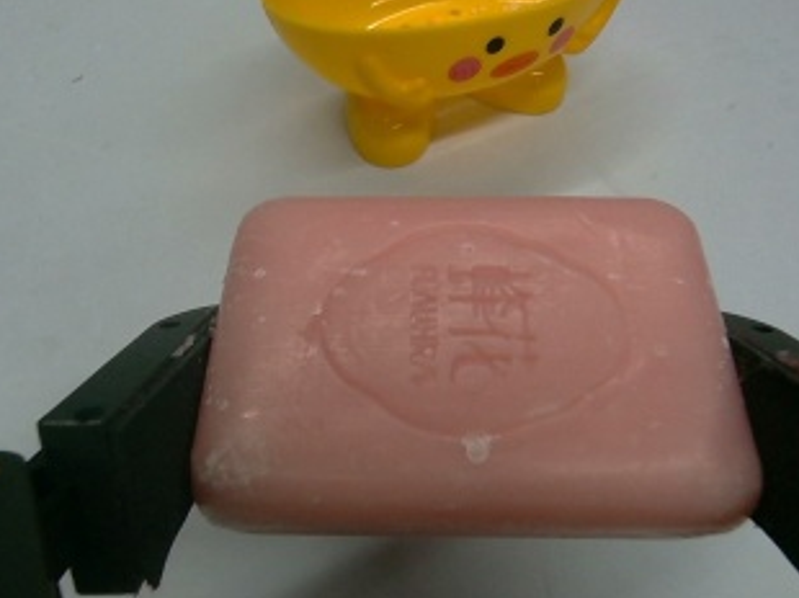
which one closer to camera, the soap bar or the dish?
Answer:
The soap bar
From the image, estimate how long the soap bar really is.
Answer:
About 7.3 cm
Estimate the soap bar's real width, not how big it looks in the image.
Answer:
About 5.0 cm
